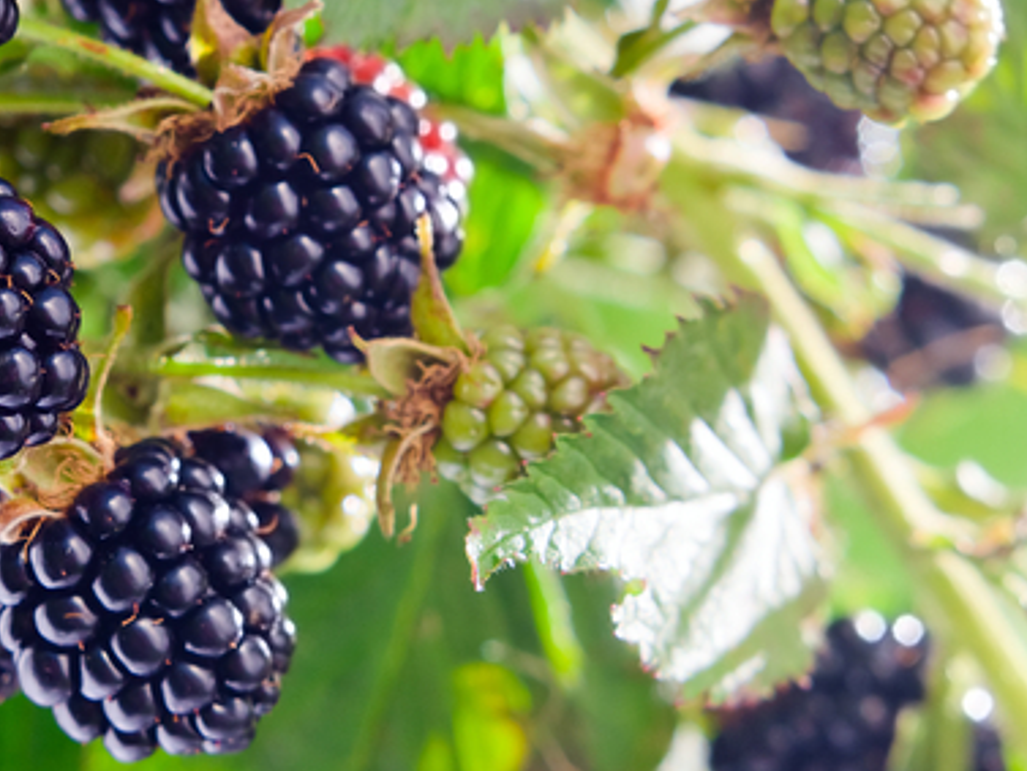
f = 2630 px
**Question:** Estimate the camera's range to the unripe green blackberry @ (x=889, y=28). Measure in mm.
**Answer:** 181

